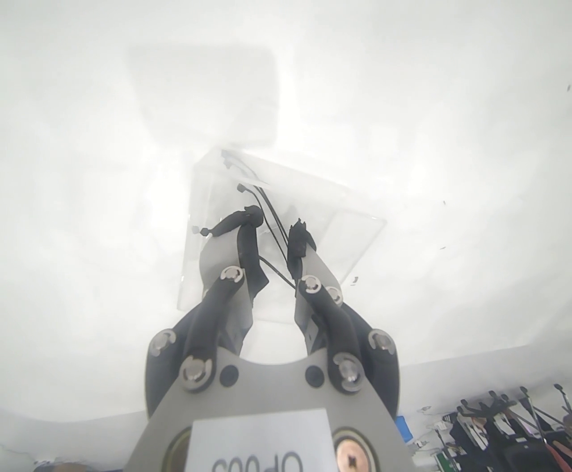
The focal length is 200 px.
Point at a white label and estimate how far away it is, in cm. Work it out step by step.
Position in the image: (291, 441)
Edges: (190, 440), (332, 440)
Size in pixels = 332 - 190 = 142 px
Physical size ≈ 3.4 cm
Depth = focal length * physical size / size in pixels = 200 * 3.4 / 142 = 4.8 cm
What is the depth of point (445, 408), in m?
2.74
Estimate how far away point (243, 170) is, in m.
0.12
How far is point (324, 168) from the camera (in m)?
0.13
